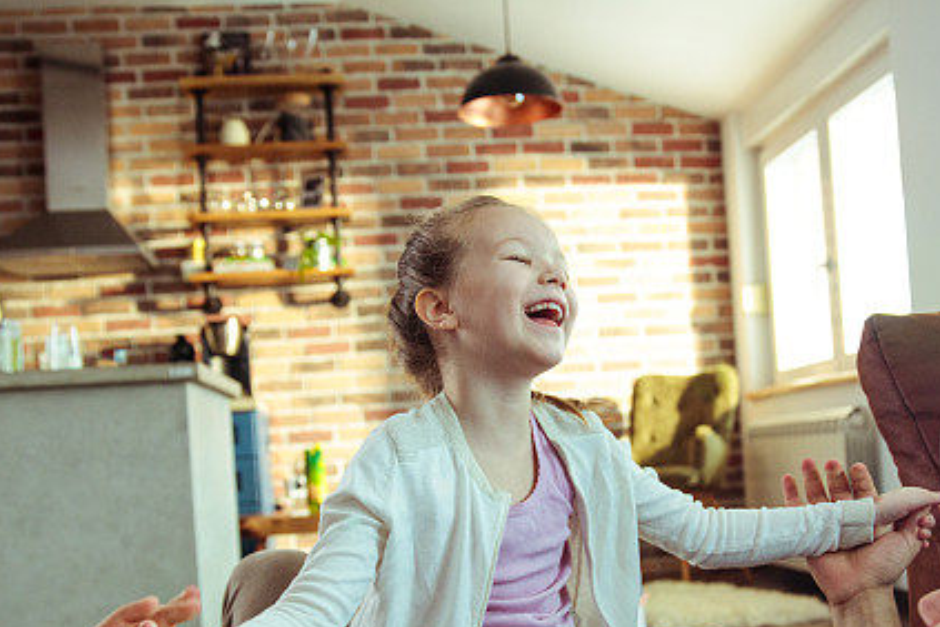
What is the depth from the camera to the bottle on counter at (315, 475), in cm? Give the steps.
Edges: (315, 444), (317, 515)
Actual size across the line of sight ≈ 32.3 cm
Apparent size = √((317 − 315)² + (515 − 444)²) = 71 px
Focal length ≈ 1200 px
Distance = focal length × actual size / apparent size = 1200 × 32.3 / 71 = 545.9 cm
